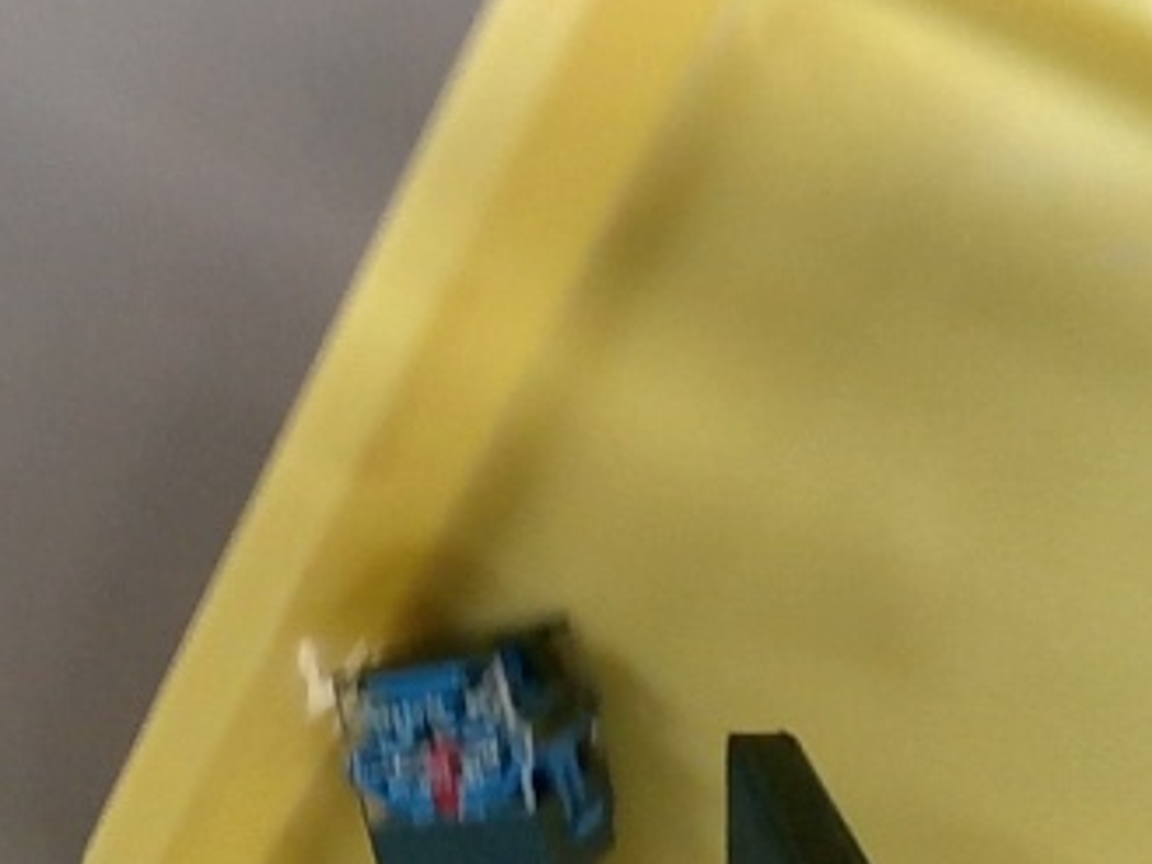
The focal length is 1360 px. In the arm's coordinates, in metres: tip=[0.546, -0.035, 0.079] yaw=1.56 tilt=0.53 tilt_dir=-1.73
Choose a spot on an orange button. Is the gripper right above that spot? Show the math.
Orange button: at (491, 806)
Going straight down, the gripper lands at: (592, 589)
Error right in the picture ≈ -0.006 m
Error up in the picture ≈ -0.028 m
Picture right, in the arm's axes = (cos(yaw), sin(yaw)) = (cos(1.56), sin(1.56)) = (0.011, 1.000)
Picture up, in the arm's axes = (-sin(yaw), cos(yaw)) = (-1.000, 0.011)
Move = error right × picture right + error up × picture up = -0.006 × (0.011, 1.000) + (-0.028) × (-1.000, 0.011) = (0.028, -0.006) m
Target = tip + move = (0.546, -0.035) + (0.028, -0.006) = (0.574, -0.041) m
Length of the move = √(0.028² + (-0.006)²) = 0.029 m
Lined up (within 0.02 m)? 0.029 ≥ 0.02, so no
